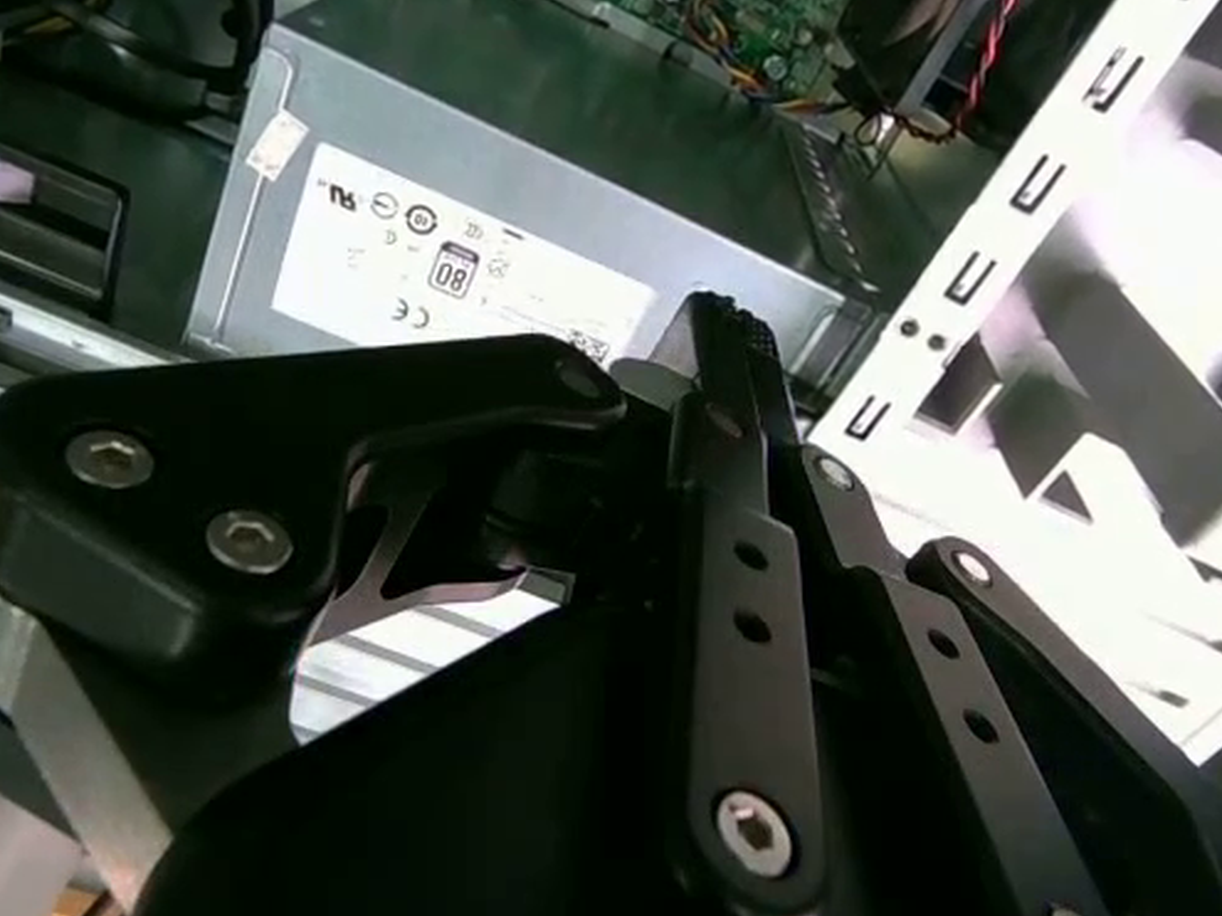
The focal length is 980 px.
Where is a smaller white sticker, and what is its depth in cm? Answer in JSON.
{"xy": [285, 129], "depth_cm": 20.1}
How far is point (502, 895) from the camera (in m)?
0.06
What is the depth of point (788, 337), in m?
0.22
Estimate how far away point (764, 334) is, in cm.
15.7
